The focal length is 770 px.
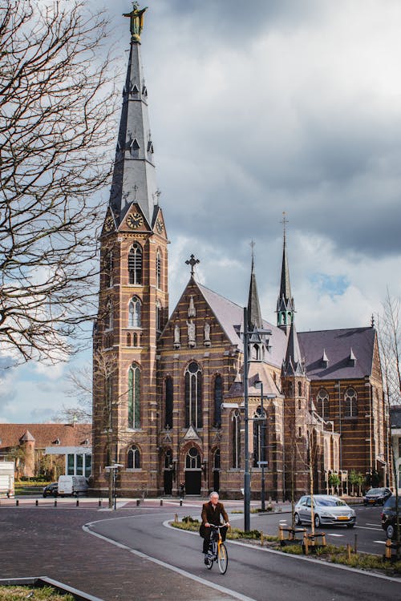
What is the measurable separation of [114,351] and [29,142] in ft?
167

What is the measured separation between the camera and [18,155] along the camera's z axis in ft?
39.4

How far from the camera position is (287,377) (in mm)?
65438

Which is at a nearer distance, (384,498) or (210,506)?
(210,506)

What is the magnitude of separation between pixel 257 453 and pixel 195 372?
8335mm

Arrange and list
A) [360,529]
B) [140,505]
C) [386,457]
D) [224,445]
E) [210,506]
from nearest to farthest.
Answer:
1. [210,506]
2. [360,529]
3. [140,505]
4. [224,445]
5. [386,457]

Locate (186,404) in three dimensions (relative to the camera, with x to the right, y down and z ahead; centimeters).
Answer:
(-116, 857, 6328)

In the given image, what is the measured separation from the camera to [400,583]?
14.9 m

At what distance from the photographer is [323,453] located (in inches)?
2630

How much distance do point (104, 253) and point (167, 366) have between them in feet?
166

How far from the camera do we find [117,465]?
45219 millimetres

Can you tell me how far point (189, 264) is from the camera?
65562 millimetres

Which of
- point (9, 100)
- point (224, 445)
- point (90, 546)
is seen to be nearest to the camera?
point (9, 100)

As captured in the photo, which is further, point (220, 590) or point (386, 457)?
point (386, 457)

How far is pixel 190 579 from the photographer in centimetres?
1484

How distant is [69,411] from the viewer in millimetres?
49688

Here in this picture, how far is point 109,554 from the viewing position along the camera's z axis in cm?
1917

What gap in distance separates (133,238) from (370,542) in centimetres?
4434

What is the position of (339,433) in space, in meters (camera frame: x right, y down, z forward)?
(13.41, 12.87, 73.88)

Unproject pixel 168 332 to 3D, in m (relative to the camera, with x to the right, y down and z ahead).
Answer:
(-2.68, 2.68, 64.75)

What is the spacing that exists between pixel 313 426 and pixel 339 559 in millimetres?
48333

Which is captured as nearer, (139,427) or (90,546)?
(90,546)

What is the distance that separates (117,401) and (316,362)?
29.8 meters
